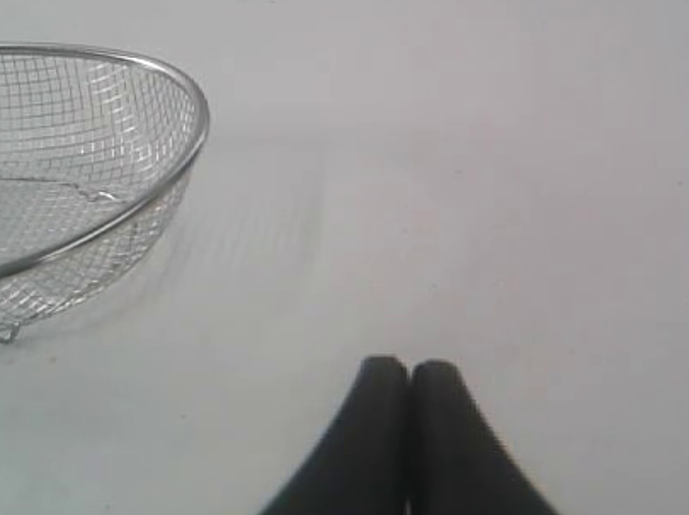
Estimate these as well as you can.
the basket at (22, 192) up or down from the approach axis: down
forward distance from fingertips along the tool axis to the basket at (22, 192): 328mm
